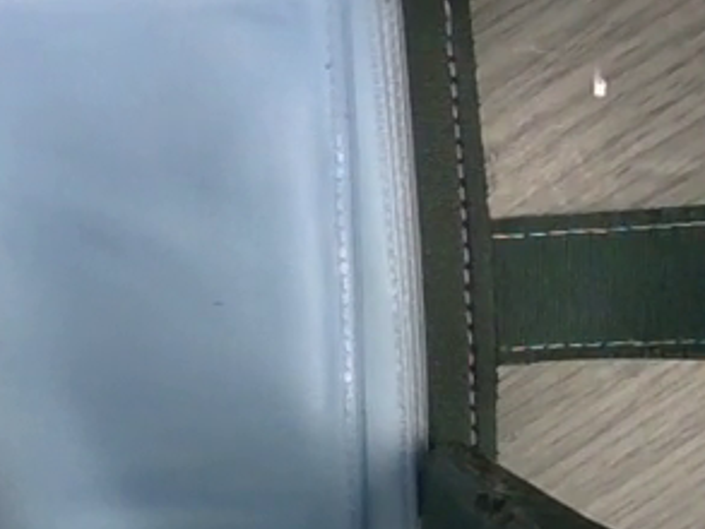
<question>Distance of the black card holder located at (463, 121) from the lens?</question>
<answer>15.6 centimetres</answer>
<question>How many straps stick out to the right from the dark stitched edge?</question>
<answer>One strap sticks out to the right.</answer>
<question>How long would a straight line from the spot at pixel (172, 436) to the black card holder located at (463, 121) be?</question>
<answer>6.2 centimetres</answer>
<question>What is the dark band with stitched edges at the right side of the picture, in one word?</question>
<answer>Strap</answer>
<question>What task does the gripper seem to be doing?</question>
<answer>It seems to be handling a holder with clear plastic sleeves, perhaps opening it or turning its pages.</answer>
